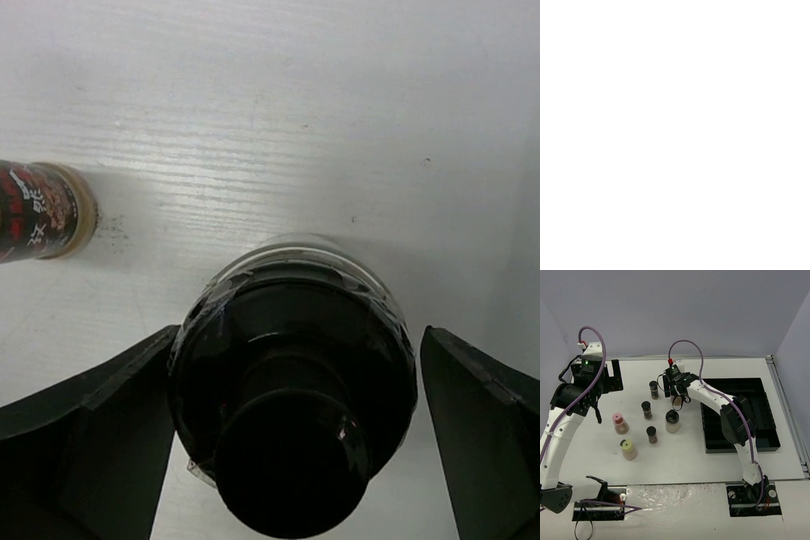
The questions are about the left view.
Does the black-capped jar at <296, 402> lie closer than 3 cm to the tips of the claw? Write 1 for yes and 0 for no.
0

